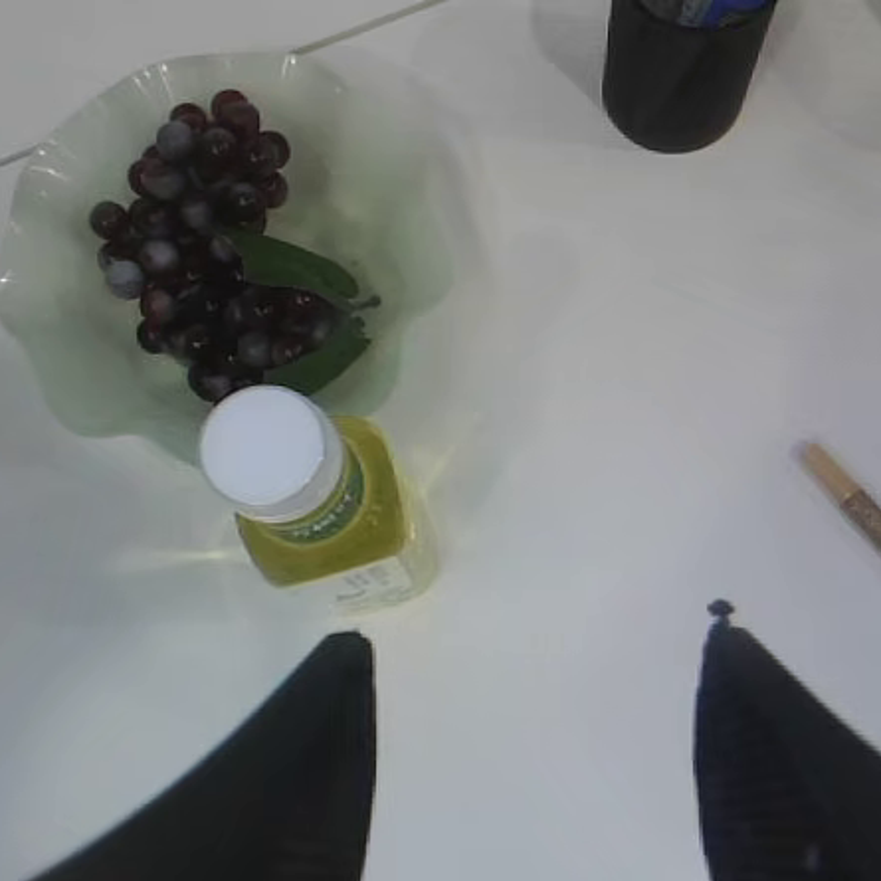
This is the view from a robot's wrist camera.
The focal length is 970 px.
Homework: given the wrist camera view, must the robot's hand move up or down to point directly at the pen holder at x=680, y=68? up
Could you tell me how far to the left or right the pen holder at x=680, y=68 is from the fingers, in mm? 74 to the right
If the hand keeps moving straight where it points, how far until the fingertips are level with the pen holder at x=680, y=68, in mm? 412
